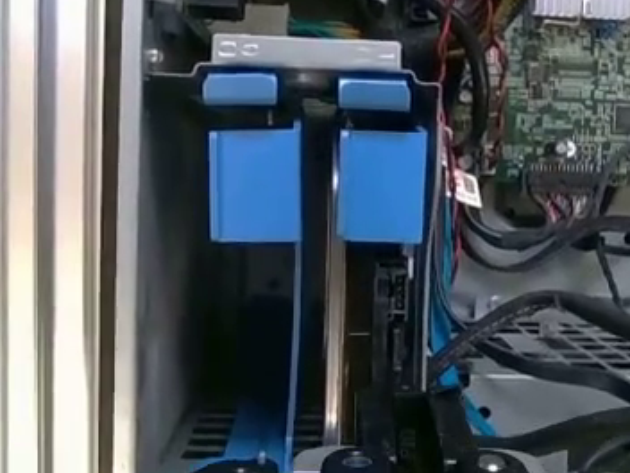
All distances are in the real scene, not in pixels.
distance the point at (x=423, y=137) to the point at (x=324, y=441): 8.2 centimeters.
distance the point at (x=312, y=178) to the point at (x=255, y=330): 15.1 centimeters.
distance the point at (x=373, y=65) to the point at (x=332, y=282): 5.4 centimeters.
measured depth of the point at (x=423, y=137): 16.6 centimeters.
farther from lens, the point at (x=255, y=330) or the point at (x=332, y=282): The point at (x=255, y=330).
depth to the point at (x=324, y=441): 18.5 centimeters.
the point at (x=49, y=244) vs the point at (x=373, y=65) closest: The point at (x=373, y=65).
